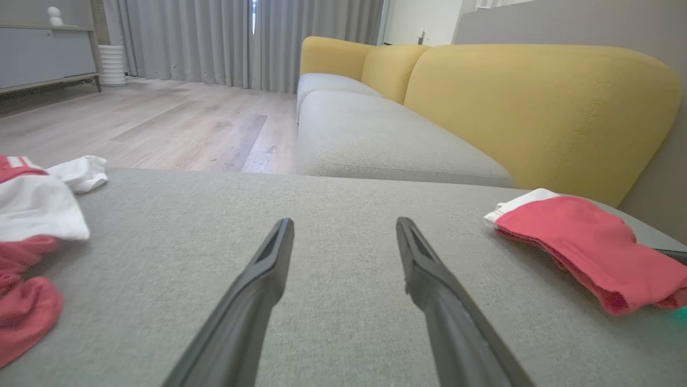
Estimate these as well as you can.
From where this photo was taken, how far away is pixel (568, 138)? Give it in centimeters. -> 61.7 centimeters
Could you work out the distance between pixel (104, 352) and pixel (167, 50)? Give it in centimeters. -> 397.0 centimeters
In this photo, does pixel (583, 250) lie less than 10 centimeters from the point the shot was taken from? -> no
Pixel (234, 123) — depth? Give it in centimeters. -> 189.2 centimeters
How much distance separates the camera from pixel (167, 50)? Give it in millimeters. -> 3010 millimeters
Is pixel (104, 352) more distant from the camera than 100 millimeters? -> yes
